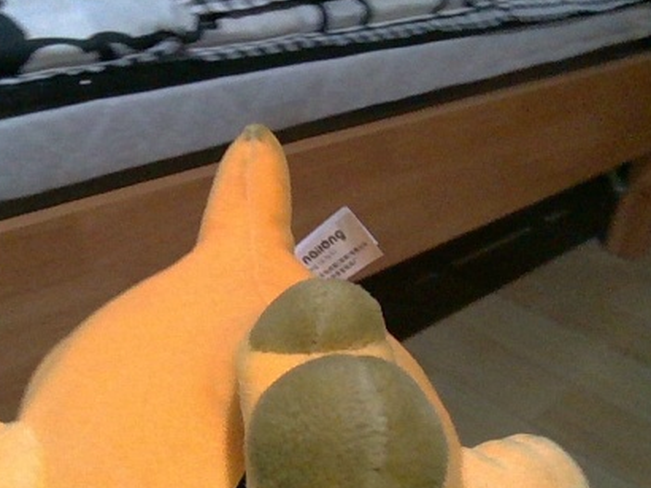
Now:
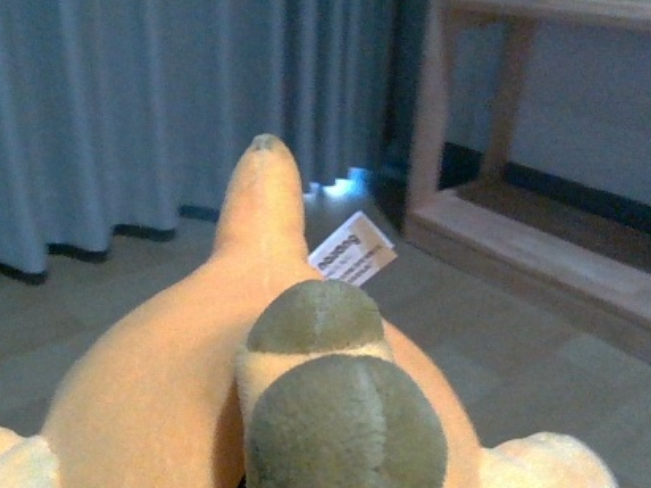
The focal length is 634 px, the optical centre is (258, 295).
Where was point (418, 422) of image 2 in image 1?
on the gripper
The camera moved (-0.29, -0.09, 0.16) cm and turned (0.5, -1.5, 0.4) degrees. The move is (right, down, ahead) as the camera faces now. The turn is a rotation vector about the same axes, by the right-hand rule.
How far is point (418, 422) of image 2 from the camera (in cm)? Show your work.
In image 1: it moves with the camera, so can't triangulate
Estimated depth ~ 6.8 cm
